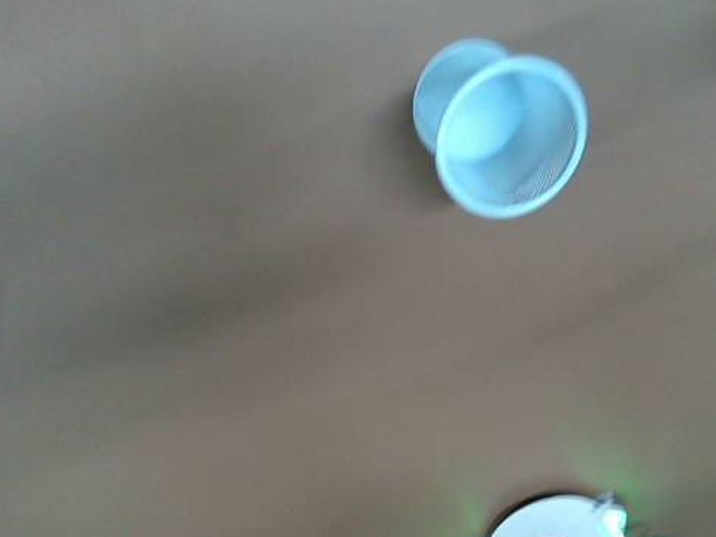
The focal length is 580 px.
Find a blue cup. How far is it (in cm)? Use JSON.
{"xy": [498, 114], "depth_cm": 41.0}
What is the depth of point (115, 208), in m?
0.41
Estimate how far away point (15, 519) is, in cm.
56.0
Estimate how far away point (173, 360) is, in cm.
48.8
